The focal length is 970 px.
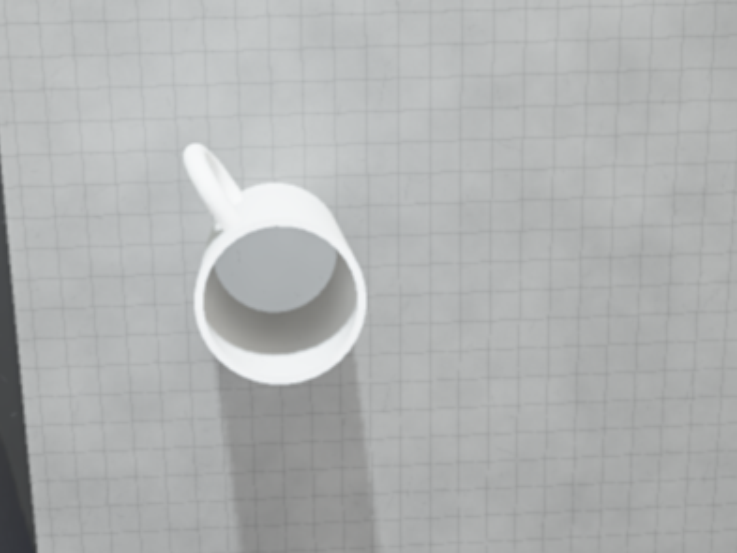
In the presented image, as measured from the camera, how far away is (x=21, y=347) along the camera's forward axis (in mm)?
503

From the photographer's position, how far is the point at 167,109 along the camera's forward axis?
0.485 meters

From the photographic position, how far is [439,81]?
1.636ft

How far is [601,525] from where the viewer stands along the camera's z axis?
566mm

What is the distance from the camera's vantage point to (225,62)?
19.04 inches

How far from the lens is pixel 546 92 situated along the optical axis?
1.662 ft

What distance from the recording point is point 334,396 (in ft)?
1.738

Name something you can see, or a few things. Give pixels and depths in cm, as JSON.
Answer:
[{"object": "mug", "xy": [272, 278], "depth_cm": 50.7}]
